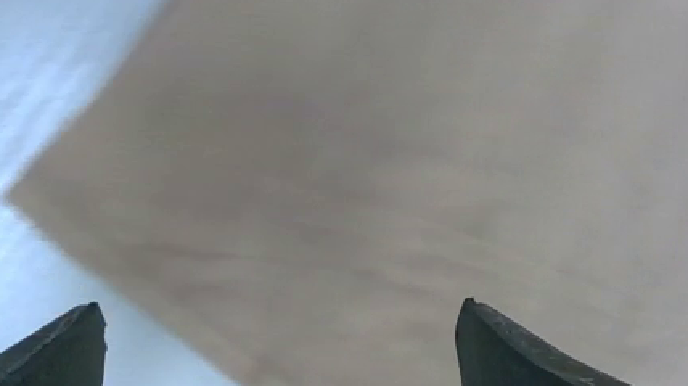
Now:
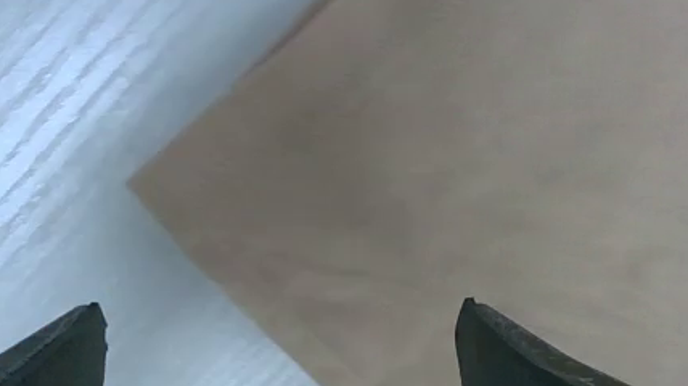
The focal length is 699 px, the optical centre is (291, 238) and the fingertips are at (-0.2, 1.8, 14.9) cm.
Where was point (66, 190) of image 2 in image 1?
out of view
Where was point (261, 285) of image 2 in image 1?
[137, 272]
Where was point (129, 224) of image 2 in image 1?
[10, 231]
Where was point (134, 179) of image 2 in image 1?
[10, 189]
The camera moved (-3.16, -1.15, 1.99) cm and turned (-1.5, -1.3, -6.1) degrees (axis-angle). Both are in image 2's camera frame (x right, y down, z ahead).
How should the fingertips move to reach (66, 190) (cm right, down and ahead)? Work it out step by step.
Same point in image 1: out of view, so can't triangulate
Depth ≈ 16.8 cm
Right of the camera = (x - centre x) × depth / focal length = (66 - 291) × 16.8 / 699 = -5.4 cm
Down from the camera = (y - centre y) × depth / focal length = (190 - 238) × 16.8 / 699 = -1.2 cm
From the fingertips = (right, down, depth) - fingertips = (-5.4, -1.2, 16.8) - (-0.2, 1.8, 14.9) = (-5.2, -3.0, 1.9) cm
Between the fingers? no
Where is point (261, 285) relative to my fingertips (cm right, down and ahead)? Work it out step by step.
Same point in image 1: (137, 272)
Lens distortion: small
Without the rotation = (137, 272) rotated by (1.5, 1.3, 6.1) degrees = (152, 238)
Parallax in x = 152 - 261 = -109 px
Pixels from centre = 152 - 291 = -139 px
Depth = (focal length × move right - pixels from centre × move ahead) / parallax = (699 × (-3.16) - (-139) × 1.99) / (-109) = (-2208.84 - (-276.61)) / (-109) = -1932.23 / (-109) = 17.7 cm
Right of the camera = (x - centre x) × depth / focal length = (261 - 291) × 17.7 / 699 = -0.8 cm
Down from the camera = (y - centre y) × depth / focal length = (285 - 238) × 17.7 / 699 = 1.2 cm
From the fingertips = (right, down, depth) - fingertips = (-0.8, 1.2, 17.7) - (-0.2, 1.8, 14.9) = (-0.6, -0.6, 2.8) cm
Between the fingers? no
